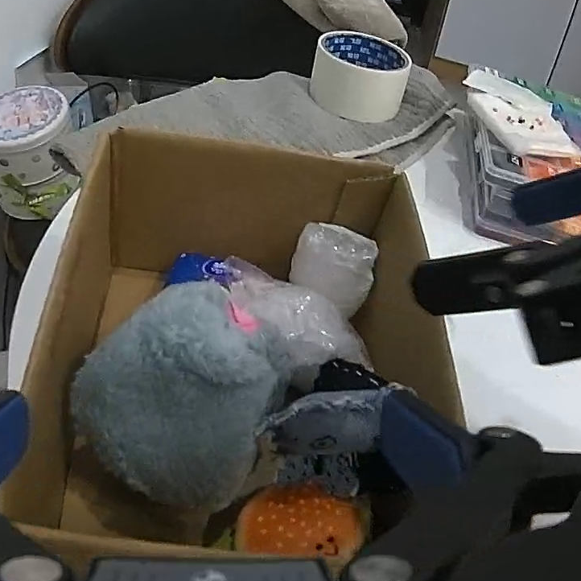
Which would be the incorrect pick if the instruction was 'take the one on the left in this view', the tape roll or the grey plush toy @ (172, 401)?
Answer: The tape roll.
If someone said the grey plush toy is farther from the camera than the tape roll, would they be wrong or right?
Answer: Wrong.
If you read the photo like a line of English text, does the grey plush toy come before or after the middle?
Answer: Before.
If they were exactly equal in size, which would fill more of the frame: the tape roll or the grey plush toy?
Answer: The grey plush toy.
If this photo were cropped to just its right half, would most of the cardboard box @ (158, 195) survive the crop?
Answer: No.
